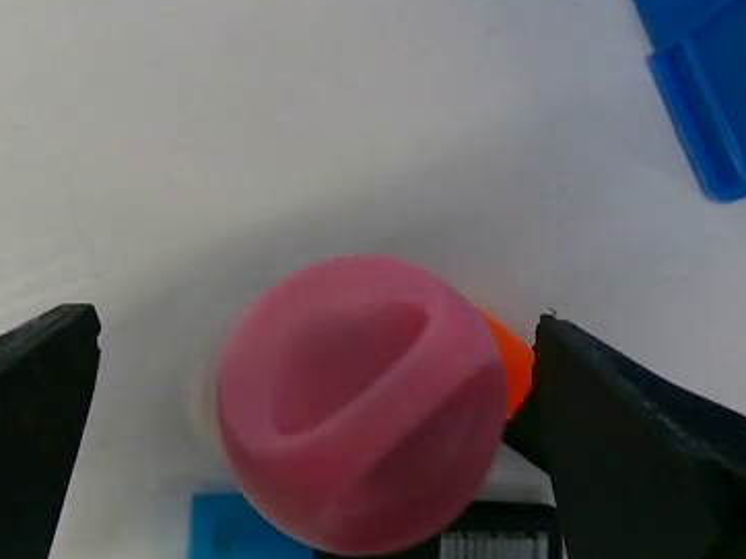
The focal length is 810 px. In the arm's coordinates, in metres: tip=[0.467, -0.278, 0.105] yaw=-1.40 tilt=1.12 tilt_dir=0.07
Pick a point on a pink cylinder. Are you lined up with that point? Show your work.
Pink cylinder: pixel (353, 434)
Going straight down, the gripper lands at: (309, 335)
Gap right in the image ≈ -0.002 m
Gap up in the image ≈ -0.017 m
Image right, in the arm's axes = (cos(yaw), sin(yaw)) = (cos(-1.40), sin(-1.40)) = (0.170, -0.985)
Image up, in the arm's axes = (-sin(yaw), cos(yaw)) = (0.985, 0.170)
Move = gap right × image right + gap up × image up = -0.002 × (0.170, -0.985) + (-0.017) × (0.985, 0.170) = (-0.017, -0.001) m
Goal = tip + move = (0.467, -0.278) + (-0.017, -0.001) = (0.450, -0.279) m
Length of the move = √((-0.017)² + (-0.001)²) = 0.017 m
Lined up (within 0.02 m)? 0.017 < 0.02, so yes
